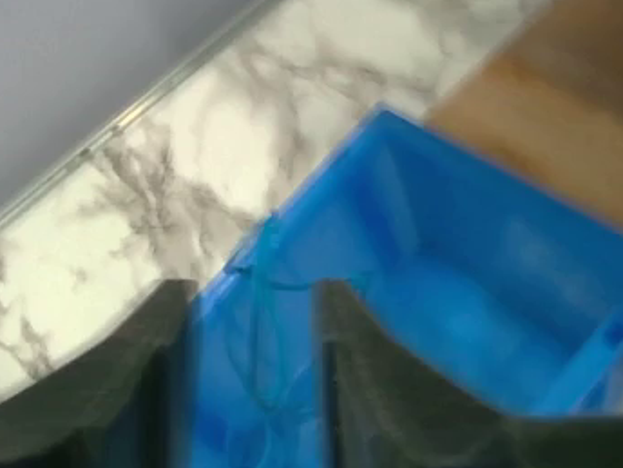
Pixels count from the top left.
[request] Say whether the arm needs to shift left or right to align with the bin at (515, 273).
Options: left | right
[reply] right
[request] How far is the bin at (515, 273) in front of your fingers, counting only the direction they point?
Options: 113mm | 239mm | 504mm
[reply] 113mm
